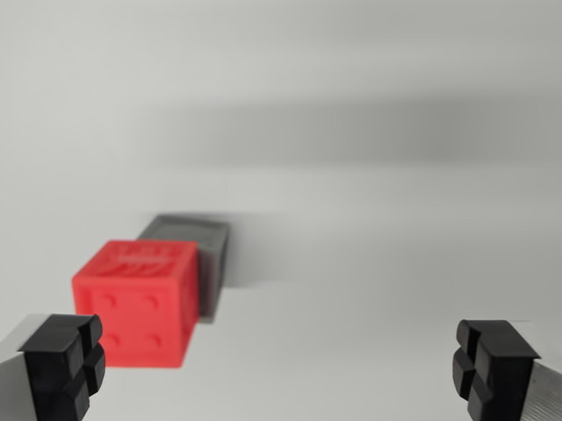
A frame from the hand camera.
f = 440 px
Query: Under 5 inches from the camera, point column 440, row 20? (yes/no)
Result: No
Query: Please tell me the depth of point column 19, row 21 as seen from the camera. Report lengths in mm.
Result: That's 291 millimeters.
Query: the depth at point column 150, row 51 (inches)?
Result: Looks like 11.7 inches.
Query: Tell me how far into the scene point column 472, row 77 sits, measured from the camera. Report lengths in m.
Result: The camera is 0.300 meters from point column 472, row 77.
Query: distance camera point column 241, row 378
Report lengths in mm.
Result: 373 millimeters.
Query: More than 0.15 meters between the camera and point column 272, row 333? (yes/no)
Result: Yes
